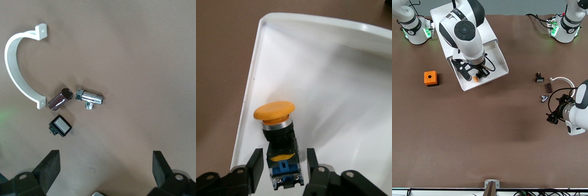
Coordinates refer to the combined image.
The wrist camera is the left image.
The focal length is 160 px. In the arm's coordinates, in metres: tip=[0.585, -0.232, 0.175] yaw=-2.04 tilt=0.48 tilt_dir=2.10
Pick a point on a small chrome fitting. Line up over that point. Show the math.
Small chrome fitting: pixel (89, 97)
Spot straight below the gripper: (135, 89)
Offset right in the picture ≈ -0.093 m
Offset up in the picture ≈ -0.022 m
Picture right, in the arm's axes = (cos(yaw), sin(yaw)) = (cos(-2.04), sin(-2.04)) = (-0.452, -0.892)
Picture up, in the arm's axes = (-sin(yaw), cos(yaw)) = (0.892, -0.452)
Move = offset right · picture right + offset up · picture up = -0.093 · (-0.452, -0.892) + (-0.022) · (0.892, -0.452) = (0.022, 0.093) m
New position = tip + move = (0.585, -0.232) + (0.022, 0.093) = (0.607, -0.139) m
Length of the move = √(0.022² + 0.093²) = 0.096 m
Lined up already (within 0.02 m)? 0.096 ≥ 0.02, so no
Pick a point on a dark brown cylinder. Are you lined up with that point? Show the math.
Dark brown cylinder: pixel (60, 99)
Spot straight below the gripper: (135, 89)
Offset right in the picture ≈ -0.161 m
Offset up in the picture ≈ -0.030 m
Picture right, in the arm's axes = (cos(yaw), sin(yaw)) = (cos(-2.04), sin(-2.04)) = (-0.452, -0.892)
Picture up, in the arm's axes = (-sin(yaw), cos(yaw)) = (0.892, -0.452)
Move = offset right · picture right + offset up · picture up = -0.161 · (-0.452, -0.892) + (-0.030) · (0.892, -0.452) = (0.046, 0.157) m
New position = tip + move = (0.585, -0.232) + (0.046, 0.157) = (0.631, -0.075) m
Length of the move = √(0.046² + 0.157²) = 0.164 m
Lined up (within 0.02 m)? 0.164 ≥ 0.02, so no
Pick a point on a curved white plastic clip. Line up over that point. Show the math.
Curved white plastic clip: pixel (17, 67)
Spot straight below the gripper: (135, 89)
Offset right in the picture ≈ -0.283 m
Offset up in the picture ≈ 0.028 m
Picture right, in the arm's axes = (cos(yaw), sin(yaw)) = (cos(-2.04), sin(-2.04)) = (-0.452, -0.892)
Picture up, in the arm's axes = (-sin(yaw), cos(yaw)) = (0.892, -0.452)
Move = offset right · picture right + offset up · picture up = -0.283 · (-0.452, -0.892) + 0.028 · (0.892, -0.452) = (0.153, 0.240) m
New position = tip + move = (0.585, -0.232) + (0.153, 0.240) = (0.738, 0.008) m
Length of the move = √(0.153² + 0.240²) = 0.285 m
Lined up already (within 0.02 m)? 0.285 ≥ 0.02, so no
